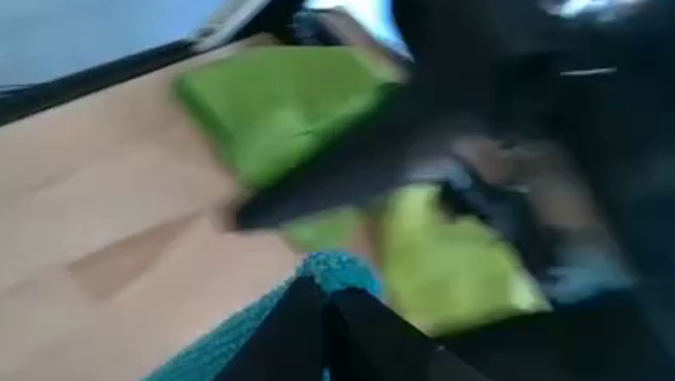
Q: Could you tell me how far apart pixel <245, 2> and pixel <201, 330> really are?
a: 31.7cm
b: 15.6cm
A: a
Q: Pixel <300, 103> vs pixel <129, 7>, which is nearer the lens?
a: pixel <129, 7>
b: pixel <300, 103>
A: b
Q: camera distance: pixel <441, 355> less than pixel <420, 198>?
a: Yes
b: No
A: a
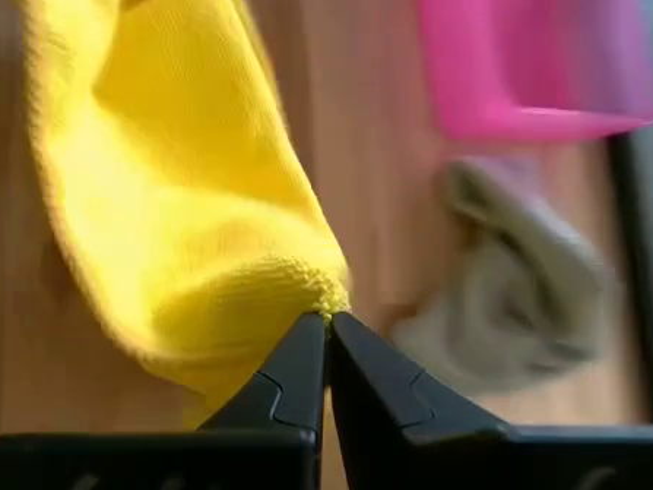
Q: Could you tell me how far apart pixel <621, 421> and pixel <307, 382> really are?
a: 83.9cm
b: 153.2cm
c: 279.7cm
d: 46.0cm
A: d
Q: Pixel <456, 141> vs pixel <307, 382>, which is nearer the lens?
a: pixel <307, 382>
b: pixel <456, 141>
A: a
Q: camera distance: pixel <528, 44> less than pixel <136, 363>?
a: Yes
b: No
A: b
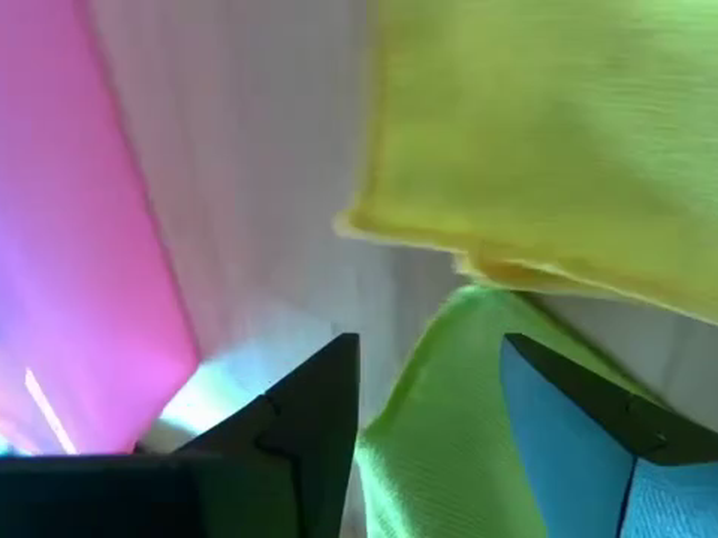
Q: Could you tell me how far apart pixel <368, 344> and pixel <157, 148> really are?
a: 43.5cm
b: 27.1cm
c: 10.6cm
d: 16.9cm
A: c
Q: Pixel <261, 117> vs pixel <69, 241>, which is nearer the lens?
a: pixel <261, 117>
b: pixel <69, 241>
A: a
Q: camera distance: pixel <80, 444> less than pixel <618, 348>?
a: No
b: Yes
A: a
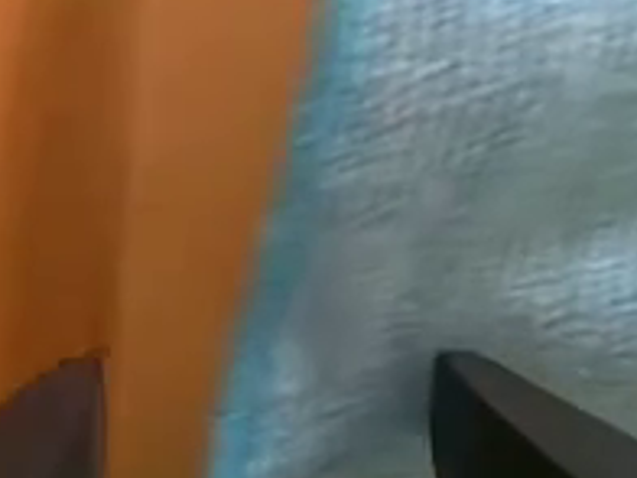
Q: Could you tell me how far apart pixel <365, 14> and pixel <160, 170> really are?
a: 2.8cm
b: 1.3cm
c: 6.0cm
A: a
